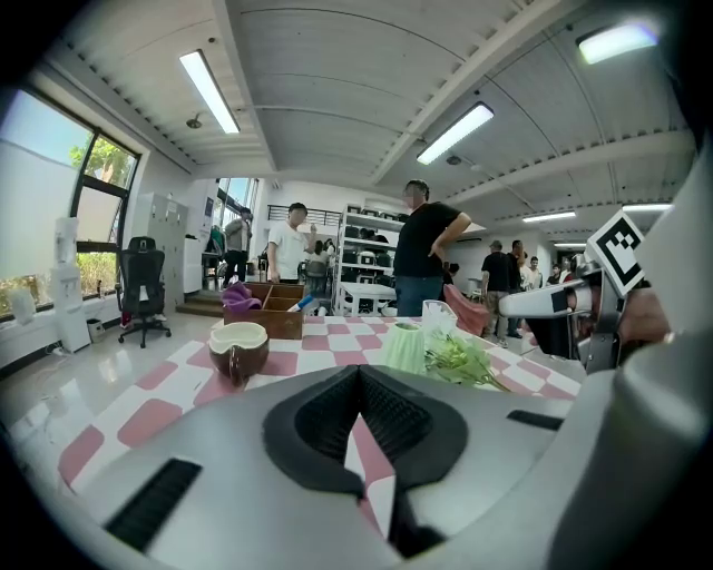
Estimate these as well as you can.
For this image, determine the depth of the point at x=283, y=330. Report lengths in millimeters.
Around 371 millimeters
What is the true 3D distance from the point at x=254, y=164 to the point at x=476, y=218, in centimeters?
Around 544.1 centimeters
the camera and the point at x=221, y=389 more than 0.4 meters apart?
No
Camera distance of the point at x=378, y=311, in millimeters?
Around 2486 millimeters
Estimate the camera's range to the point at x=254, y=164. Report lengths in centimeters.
Around 249.3 centimeters
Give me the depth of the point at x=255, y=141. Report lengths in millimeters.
Around 1988 millimeters
